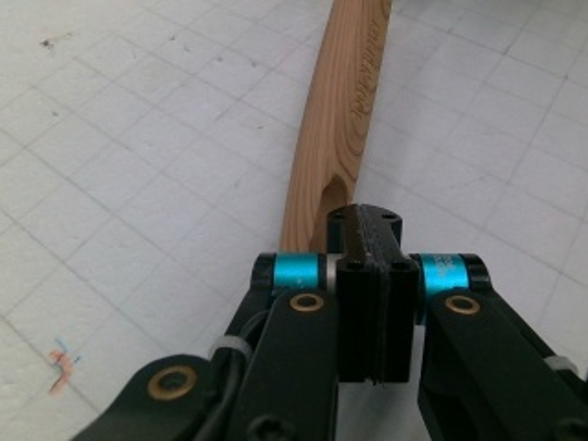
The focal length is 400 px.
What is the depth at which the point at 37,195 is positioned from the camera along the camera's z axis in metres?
0.132

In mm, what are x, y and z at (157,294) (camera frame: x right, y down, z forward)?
(-37, 20, 112)

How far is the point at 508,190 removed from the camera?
0.121 metres

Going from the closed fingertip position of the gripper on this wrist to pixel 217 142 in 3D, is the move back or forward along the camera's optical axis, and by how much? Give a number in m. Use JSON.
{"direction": "forward", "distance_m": 0.027}

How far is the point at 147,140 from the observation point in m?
0.140

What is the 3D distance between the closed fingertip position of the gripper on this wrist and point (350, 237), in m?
0.034

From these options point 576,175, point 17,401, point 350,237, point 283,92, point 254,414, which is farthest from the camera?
point 283,92

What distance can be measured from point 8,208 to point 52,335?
1.89 inches

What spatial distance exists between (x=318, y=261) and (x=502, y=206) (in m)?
0.075

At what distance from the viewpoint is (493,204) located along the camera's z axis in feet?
0.388

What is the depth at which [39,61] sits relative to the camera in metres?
0.165

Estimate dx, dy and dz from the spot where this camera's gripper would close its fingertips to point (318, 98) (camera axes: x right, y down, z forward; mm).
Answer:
(-11, -41, 2)

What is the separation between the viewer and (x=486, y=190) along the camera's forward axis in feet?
0.397

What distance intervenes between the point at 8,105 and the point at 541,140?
19.2cm

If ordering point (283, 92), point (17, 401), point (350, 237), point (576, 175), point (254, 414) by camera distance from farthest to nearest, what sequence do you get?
point (283, 92), point (576, 175), point (17, 401), point (350, 237), point (254, 414)

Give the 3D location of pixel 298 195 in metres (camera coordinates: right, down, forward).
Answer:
(0.001, -0.006, 0.100)

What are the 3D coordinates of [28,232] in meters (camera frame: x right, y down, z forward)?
(-0.080, 0.004, 0.125)

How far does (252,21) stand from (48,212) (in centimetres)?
11.0

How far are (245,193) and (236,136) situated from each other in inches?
0.95

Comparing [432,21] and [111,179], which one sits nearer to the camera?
[111,179]

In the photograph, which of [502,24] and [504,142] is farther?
[502,24]

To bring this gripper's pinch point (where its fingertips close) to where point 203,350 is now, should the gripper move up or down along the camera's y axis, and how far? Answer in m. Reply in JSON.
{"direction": "down", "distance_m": 0.027}

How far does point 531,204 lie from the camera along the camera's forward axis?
0.117m

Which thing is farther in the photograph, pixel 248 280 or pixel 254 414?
pixel 248 280

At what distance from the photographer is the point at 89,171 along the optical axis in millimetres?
135

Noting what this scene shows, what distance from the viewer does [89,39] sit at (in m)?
0.171
